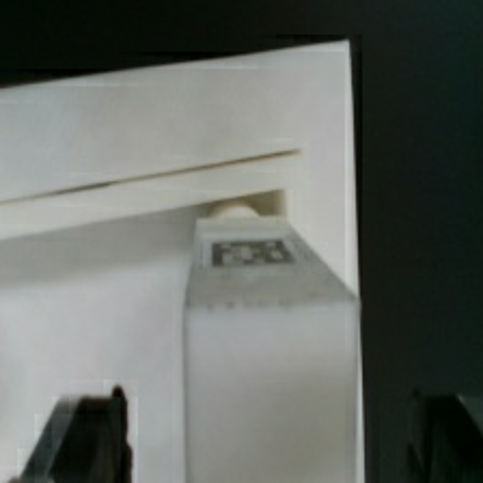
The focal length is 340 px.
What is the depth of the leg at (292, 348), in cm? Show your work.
Physical size ≈ 3.2 cm
Opposite edges: (186, 348), (359, 348)
Size in the image = 359 − 186 = 173 px
Depth = focal length × physical size / size in the image = 340 × 3.2 / 173 = 6.3 cm
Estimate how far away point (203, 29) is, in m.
0.14
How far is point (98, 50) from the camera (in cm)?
13.5
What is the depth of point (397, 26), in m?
0.15
